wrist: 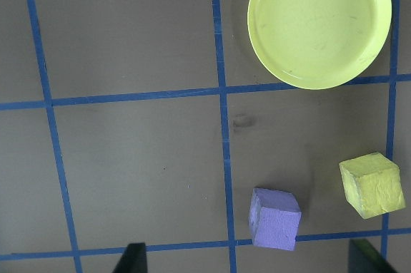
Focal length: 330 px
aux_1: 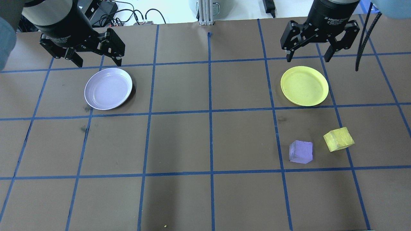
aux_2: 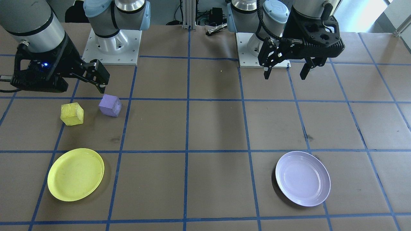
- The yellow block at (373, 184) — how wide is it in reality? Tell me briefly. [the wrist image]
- About 7.9 centimetres.
